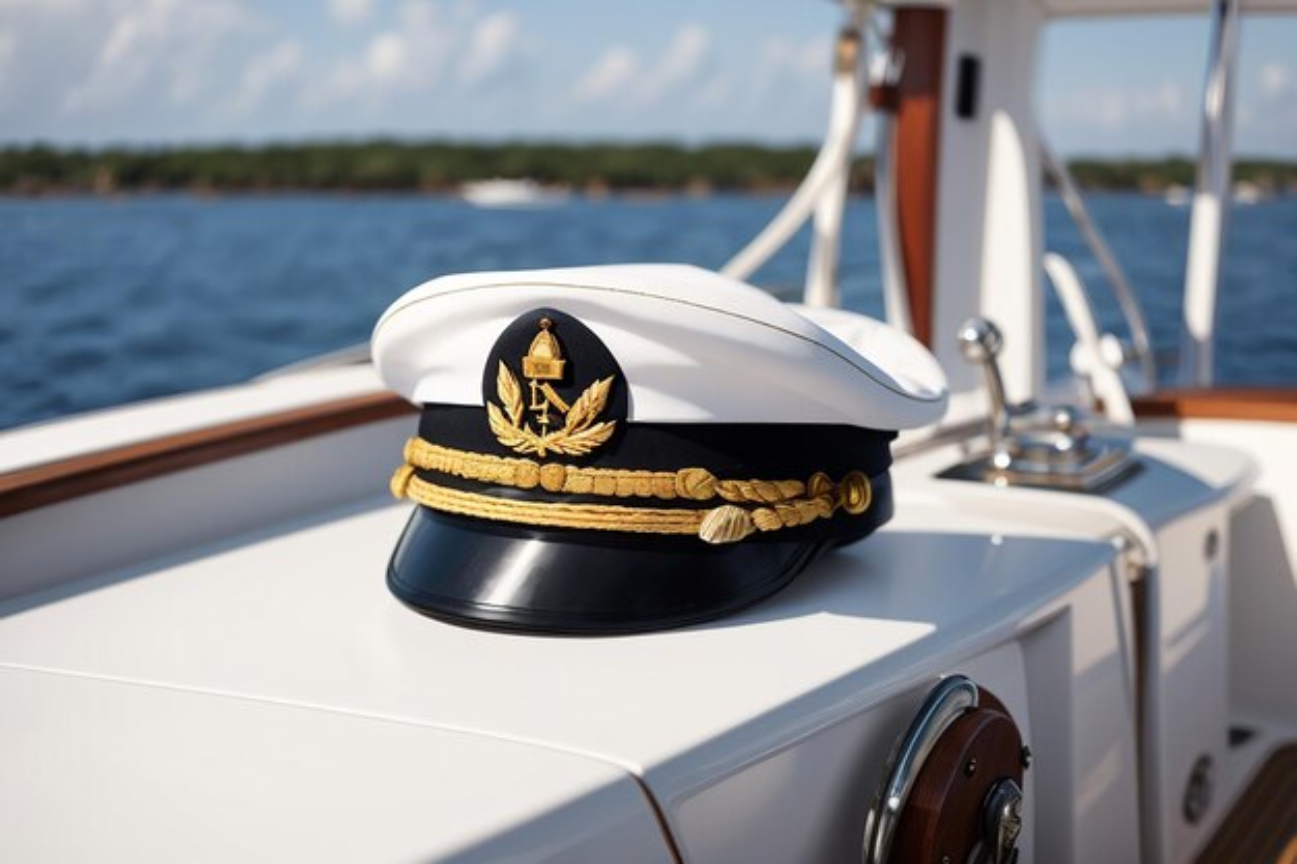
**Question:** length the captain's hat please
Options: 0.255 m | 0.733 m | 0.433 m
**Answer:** 0.255 m

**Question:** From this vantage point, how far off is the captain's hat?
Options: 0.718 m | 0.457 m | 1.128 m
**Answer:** 1.128 m

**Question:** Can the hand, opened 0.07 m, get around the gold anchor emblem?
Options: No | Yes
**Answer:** Yes

